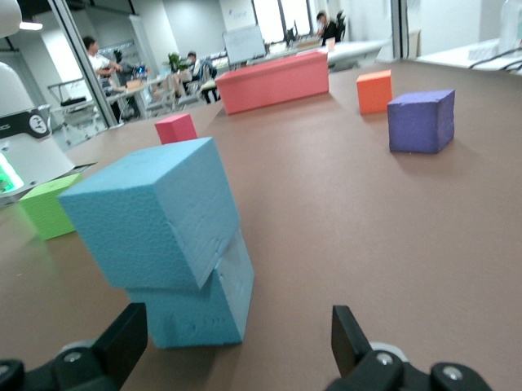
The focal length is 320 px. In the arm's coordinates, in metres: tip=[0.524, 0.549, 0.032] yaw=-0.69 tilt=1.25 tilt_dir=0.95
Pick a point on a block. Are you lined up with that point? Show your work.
Block: at (155, 216)
Going straight down, the gripper lands at: (259, 358)
Error right in the picture ~ -0.022 m
Error up in the picture ~ -0.001 m
Picture right, in the arm's axes = (cos(yaw), sin(yaw)) = (cos(-0.69), sin(-0.69)) = (0.771, -0.637)
Picture up, in the arm's axes = (-sin(yaw), cos(yaw)) = (0.637, 0.771)
Move = error right * picture right + error up * picture up = -0.022 * (0.771, -0.637) + (-0.001) * (0.637, 0.771) = (-0.018, 0.013) m
Goal = tip + move = (0.524, 0.549) + (-0.018, 0.013) = (0.506, 0.562) m
Distance to move = sqrt((-0.018)**2 + 0.013**2) = 0.022 m
Lined up (within 0.02 m)? 0.022 >= 0.02, so no
